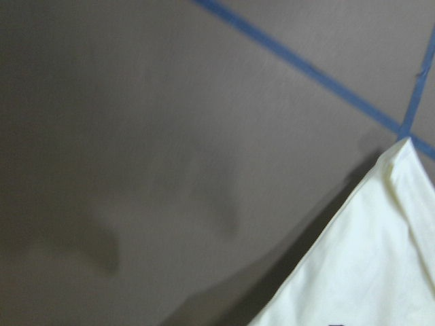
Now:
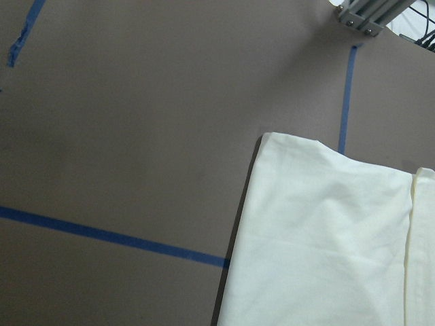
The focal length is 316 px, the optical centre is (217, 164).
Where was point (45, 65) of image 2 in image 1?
out of view
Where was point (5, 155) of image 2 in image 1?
out of view
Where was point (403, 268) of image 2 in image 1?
out of view
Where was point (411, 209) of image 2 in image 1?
out of view
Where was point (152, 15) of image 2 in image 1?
out of view
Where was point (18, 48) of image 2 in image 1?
out of view
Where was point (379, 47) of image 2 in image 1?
out of view
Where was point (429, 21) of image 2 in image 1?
out of view
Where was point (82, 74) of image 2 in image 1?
out of view
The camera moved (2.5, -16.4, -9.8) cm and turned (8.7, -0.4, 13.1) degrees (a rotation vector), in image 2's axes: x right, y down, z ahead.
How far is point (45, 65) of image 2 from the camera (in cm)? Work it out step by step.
Match in image 1: out of view, so can't triangulate
Depth by eye ≈ 33.3 cm
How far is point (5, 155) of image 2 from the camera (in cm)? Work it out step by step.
Match in image 1: out of view, so can't triangulate
Depth by eye ≈ 30.2 cm
